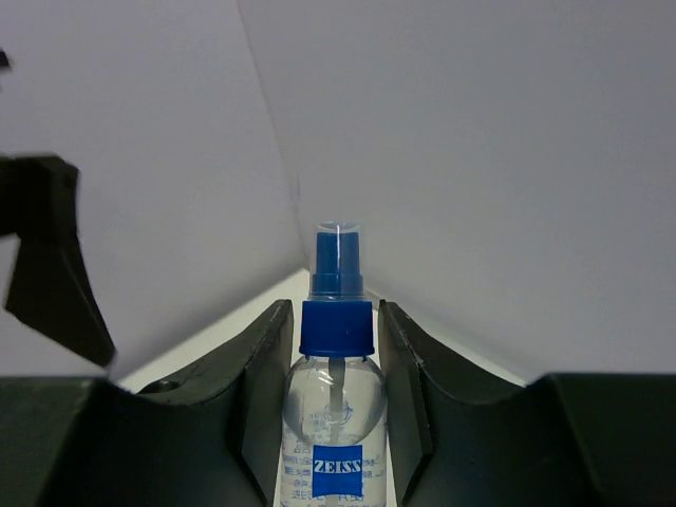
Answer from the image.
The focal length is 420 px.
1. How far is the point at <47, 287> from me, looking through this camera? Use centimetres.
About 24.3 cm.
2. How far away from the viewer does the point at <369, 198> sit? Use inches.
About 24.8 in.
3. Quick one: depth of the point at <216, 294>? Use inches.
About 30.1 in.
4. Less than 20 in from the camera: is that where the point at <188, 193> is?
No.
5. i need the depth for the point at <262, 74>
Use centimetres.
About 68.5 cm.
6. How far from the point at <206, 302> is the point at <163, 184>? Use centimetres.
About 23.0 cm.
